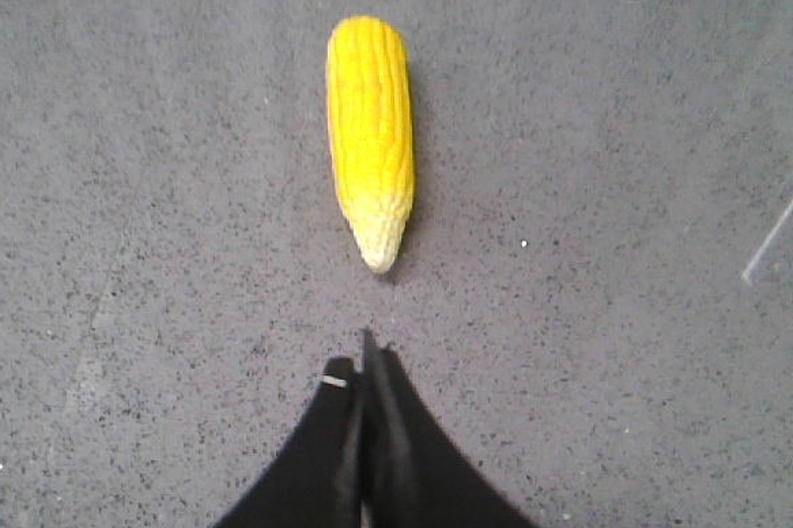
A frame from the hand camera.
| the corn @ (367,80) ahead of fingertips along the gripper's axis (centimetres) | 28.8 |
